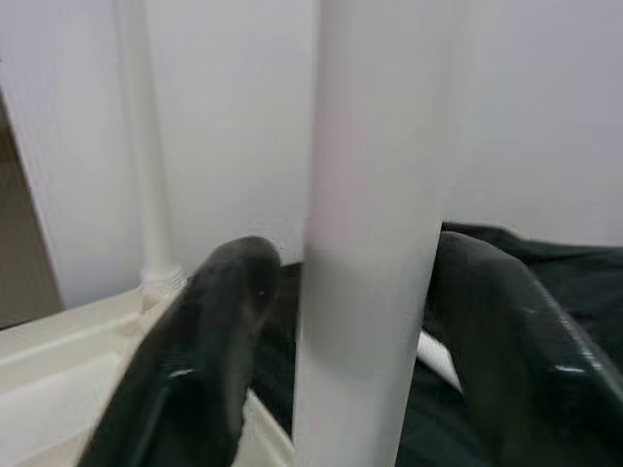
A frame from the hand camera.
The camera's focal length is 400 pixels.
Operator: Could you estimate how much farther pixel column 66, row 303 is from the camera than pixel column 41, row 81? A rough figure will do.
Robot: about 9 centimeters
Operator: What is the distance between the camera and pixel column 195, row 109? A rough figure will do.
Robot: about 44 centimeters
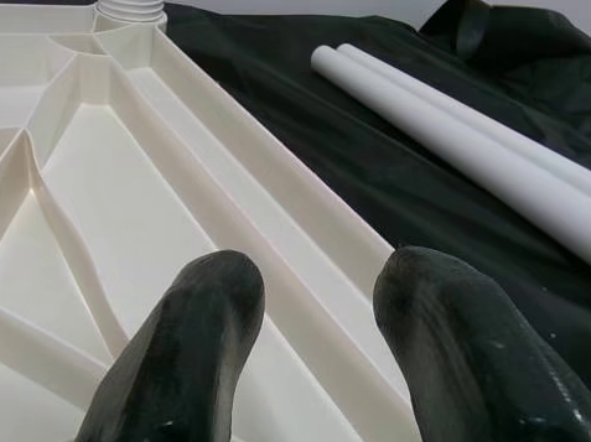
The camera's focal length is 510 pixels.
Operator: Could you estimate how much farther pixel column 462, row 190 is from the camera than pixel column 413, row 296? A rough figure will do.
Robot: about 32 centimeters
Operator: What is the distance between the camera and pixel column 584, row 42? A rough figure will do.
Robot: about 57 centimeters
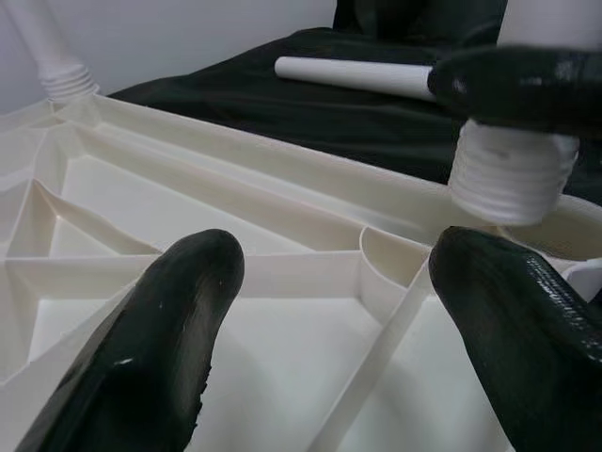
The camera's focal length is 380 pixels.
Operator: Could you estimate how much farther pixel column 36, row 272 is from the camera than pixel column 518, row 364? A rough figure will do.
Robot: about 12 centimeters
Operator: What is the distance between the camera and pixel column 28, row 264? A rough figure will do.
Robot: about 18 centimeters
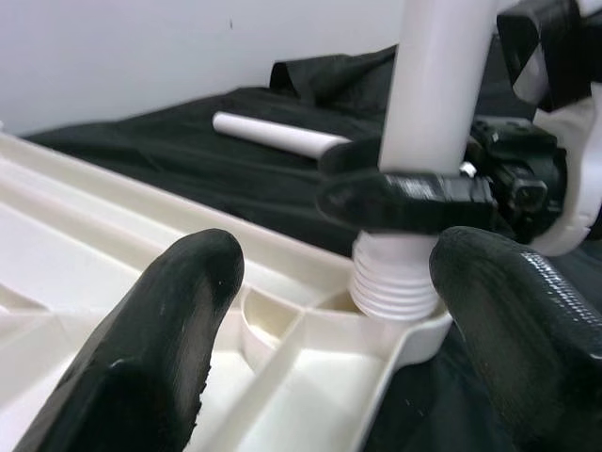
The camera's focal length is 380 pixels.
Operator: Could you estimate how much farther pixel column 281, row 123 is from the camera than pixel column 459, row 233? A rough figure will do.
Robot: about 50 centimeters
Operator: What is the distance between the camera and pixel column 394, row 422? A rough figure will do.
Robot: about 21 centimeters
